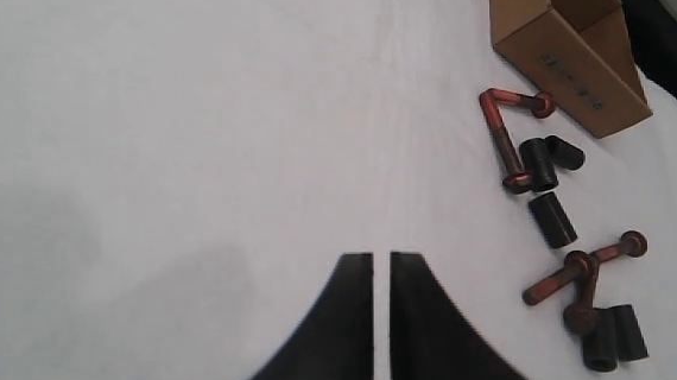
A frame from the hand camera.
Can the hand, opened 4.3 centimetres, get around the sleeve? Answer: yes
How long is the sleeve from one end to the other (centimetres)? Answer: 3.5 centimetres
What's the distance from my viewpoint to the box (centimetres)? Answer: 46.1 centimetres
